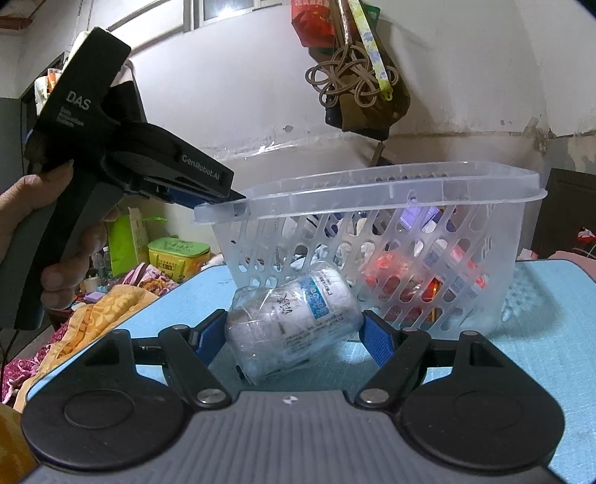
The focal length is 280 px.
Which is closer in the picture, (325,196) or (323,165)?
(325,196)

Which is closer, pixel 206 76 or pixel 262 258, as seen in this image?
pixel 262 258

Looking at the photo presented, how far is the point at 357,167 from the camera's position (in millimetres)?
1018

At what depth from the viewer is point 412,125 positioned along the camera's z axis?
0.931 meters

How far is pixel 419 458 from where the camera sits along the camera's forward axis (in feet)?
0.116

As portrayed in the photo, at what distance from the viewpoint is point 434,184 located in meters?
0.138

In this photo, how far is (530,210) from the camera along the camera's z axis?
2.937 feet

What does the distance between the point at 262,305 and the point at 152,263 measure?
117.0cm

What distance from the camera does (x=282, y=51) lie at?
926 millimetres

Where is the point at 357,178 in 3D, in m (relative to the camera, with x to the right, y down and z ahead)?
(0.078, -0.089, 0.335)

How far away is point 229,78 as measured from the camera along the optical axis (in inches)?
39.11

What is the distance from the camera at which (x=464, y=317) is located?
17.5cm

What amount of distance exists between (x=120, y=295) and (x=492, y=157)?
5.113 ft

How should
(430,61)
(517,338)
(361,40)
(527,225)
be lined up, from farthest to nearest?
(527,225)
(430,61)
(361,40)
(517,338)

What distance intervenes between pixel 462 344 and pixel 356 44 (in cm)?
91.7

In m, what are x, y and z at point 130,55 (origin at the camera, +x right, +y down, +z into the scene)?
(-0.885, -1.045, 1.013)

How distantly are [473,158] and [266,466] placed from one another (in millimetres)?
1207
